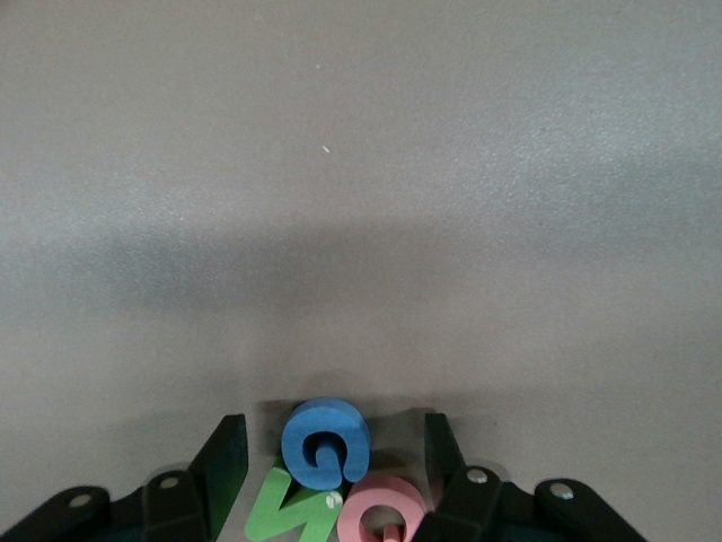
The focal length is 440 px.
Where along the depth axis is the surface at (289, 522), counting from the camera in centimetres? Answer in JSON. -> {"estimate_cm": 15.8}
Tell me the distance between the camera and the surface at (366, 413). Measure in centimetres. Answer in JSON. -> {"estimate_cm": 15.9}
What is the depth value of the surface at (223, 237) in centimetres? Answer in JSON. -> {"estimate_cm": 15.5}
camera to the surface at (367, 431) distance pls
Measure in centimetres. Answer in JSON. -> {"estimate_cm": 15.6}
